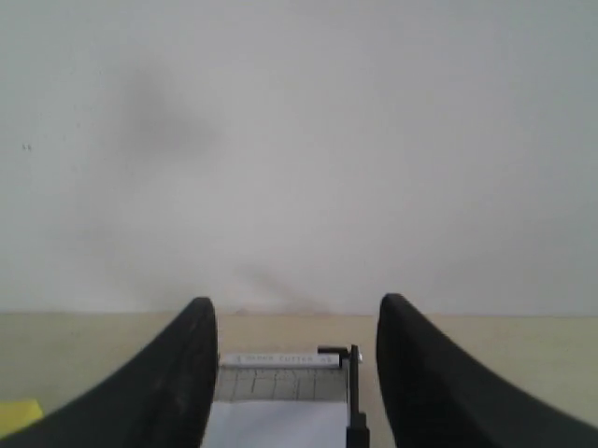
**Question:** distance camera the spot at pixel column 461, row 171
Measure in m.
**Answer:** 0.627 m.

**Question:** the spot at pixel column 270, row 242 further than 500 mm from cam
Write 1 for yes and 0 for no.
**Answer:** 1

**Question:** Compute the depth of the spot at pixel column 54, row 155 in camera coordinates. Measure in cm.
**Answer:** 69.5 cm.

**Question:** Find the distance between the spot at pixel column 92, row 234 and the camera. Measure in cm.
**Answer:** 74.8 cm.

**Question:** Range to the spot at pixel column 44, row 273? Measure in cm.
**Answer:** 79.8 cm.

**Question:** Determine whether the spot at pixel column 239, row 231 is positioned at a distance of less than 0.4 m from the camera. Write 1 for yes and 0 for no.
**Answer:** 0

